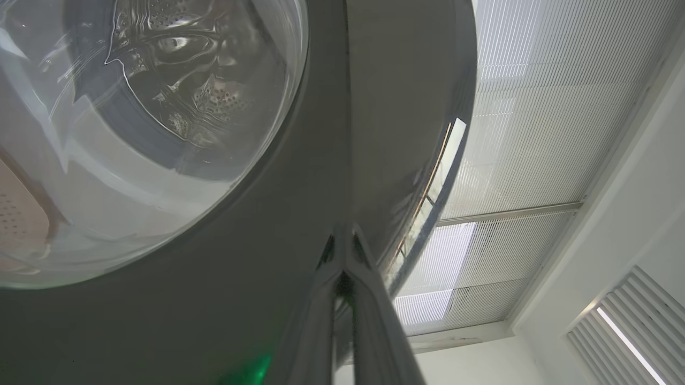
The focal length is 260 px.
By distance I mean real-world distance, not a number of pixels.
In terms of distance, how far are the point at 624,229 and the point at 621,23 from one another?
1332 mm

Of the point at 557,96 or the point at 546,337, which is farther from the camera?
the point at 546,337

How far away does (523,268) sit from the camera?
91.63 inches

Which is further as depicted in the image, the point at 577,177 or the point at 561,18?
the point at 577,177

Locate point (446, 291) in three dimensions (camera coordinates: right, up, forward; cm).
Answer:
(94.8, -79.3, 239.2)

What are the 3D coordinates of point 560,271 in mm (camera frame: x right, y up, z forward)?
(1851, -568, 2160)

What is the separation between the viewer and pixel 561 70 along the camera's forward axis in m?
1.450

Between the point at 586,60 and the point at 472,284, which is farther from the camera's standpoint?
the point at 472,284

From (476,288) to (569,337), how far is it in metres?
0.783

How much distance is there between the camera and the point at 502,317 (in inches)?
104.94

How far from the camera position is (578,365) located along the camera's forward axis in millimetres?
1955

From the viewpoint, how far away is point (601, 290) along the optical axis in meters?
1.860

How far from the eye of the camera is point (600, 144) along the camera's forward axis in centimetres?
175.3

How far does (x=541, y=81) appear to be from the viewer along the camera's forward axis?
4.847 feet

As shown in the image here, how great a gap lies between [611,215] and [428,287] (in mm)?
1469

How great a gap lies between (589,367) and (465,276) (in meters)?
1.096

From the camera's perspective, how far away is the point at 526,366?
221.8 centimetres

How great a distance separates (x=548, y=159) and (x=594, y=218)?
0.687 m

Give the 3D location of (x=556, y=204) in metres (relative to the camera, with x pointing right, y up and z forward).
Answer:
(1.659, 0.009, 1.979)

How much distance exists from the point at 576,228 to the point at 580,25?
4.897 ft

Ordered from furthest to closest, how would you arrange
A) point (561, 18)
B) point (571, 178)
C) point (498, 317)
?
1. point (498, 317)
2. point (571, 178)
3. point (561, 18)

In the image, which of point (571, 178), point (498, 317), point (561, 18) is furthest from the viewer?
point (498, 317)

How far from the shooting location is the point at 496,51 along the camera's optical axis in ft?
4.504
